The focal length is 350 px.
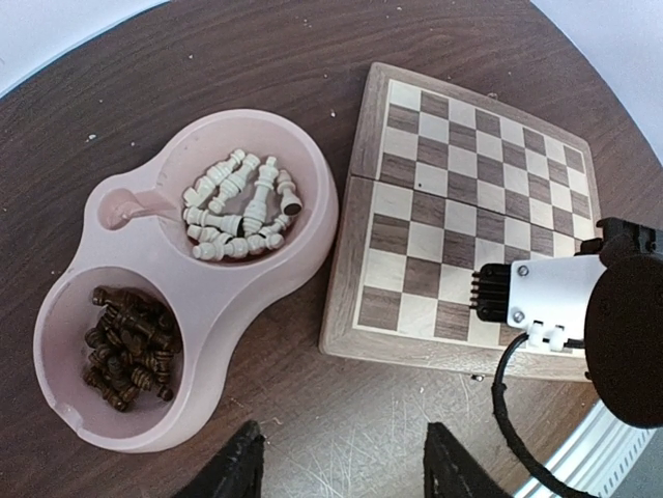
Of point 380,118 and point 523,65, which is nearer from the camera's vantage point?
point 380,118

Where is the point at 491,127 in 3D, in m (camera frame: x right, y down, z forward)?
(0.156, -0.137, 0.323)

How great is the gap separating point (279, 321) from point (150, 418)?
126mm

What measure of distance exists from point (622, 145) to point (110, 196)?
650 mm

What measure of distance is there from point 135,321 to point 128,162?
0.158m

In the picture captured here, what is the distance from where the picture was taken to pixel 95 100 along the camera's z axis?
0.960 feet

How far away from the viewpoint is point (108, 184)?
0.223 m

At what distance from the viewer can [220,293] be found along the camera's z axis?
21.8cm

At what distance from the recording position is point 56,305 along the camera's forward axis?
197 millimetres

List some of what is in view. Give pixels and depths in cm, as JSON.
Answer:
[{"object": "board", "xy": [365, 135], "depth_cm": 29.4}, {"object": "table", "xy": [311, 62], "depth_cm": 33.9}, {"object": "dish", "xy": [323, 244], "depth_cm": 26.0}]

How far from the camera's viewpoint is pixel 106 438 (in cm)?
18.0

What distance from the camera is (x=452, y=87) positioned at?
329 mm

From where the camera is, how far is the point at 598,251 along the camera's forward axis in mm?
171

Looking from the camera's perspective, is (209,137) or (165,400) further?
(209,137)

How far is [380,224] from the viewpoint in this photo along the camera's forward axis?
275 millimetres

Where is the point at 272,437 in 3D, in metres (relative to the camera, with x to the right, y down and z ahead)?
(-0.053, 0.139, 0.246)

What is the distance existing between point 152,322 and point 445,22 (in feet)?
1.642

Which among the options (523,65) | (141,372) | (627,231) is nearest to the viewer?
(627,231)
